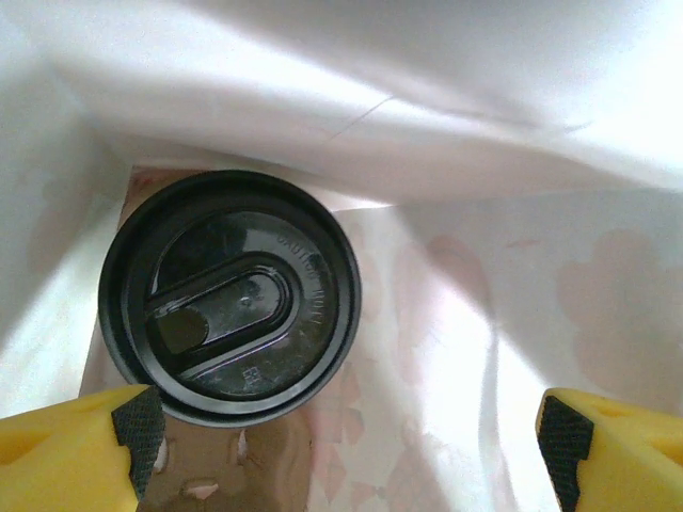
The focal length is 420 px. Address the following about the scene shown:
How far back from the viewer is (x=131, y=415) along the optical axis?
0.082m

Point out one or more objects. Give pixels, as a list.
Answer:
- coffee (229, 296)

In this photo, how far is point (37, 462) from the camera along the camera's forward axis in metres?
0.061

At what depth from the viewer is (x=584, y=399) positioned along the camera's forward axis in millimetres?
81

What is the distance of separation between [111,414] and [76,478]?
0.038 ft

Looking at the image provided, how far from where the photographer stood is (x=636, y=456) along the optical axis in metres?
0.062

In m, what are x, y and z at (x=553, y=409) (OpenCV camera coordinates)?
(0.044, 0.032, 0.086)

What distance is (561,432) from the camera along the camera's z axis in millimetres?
83

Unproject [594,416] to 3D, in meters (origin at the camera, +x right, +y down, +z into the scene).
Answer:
(0.045, 0.029, 0.074)

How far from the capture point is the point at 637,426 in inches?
2.75

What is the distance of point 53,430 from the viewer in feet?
0.229

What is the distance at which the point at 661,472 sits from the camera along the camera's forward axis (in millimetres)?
58
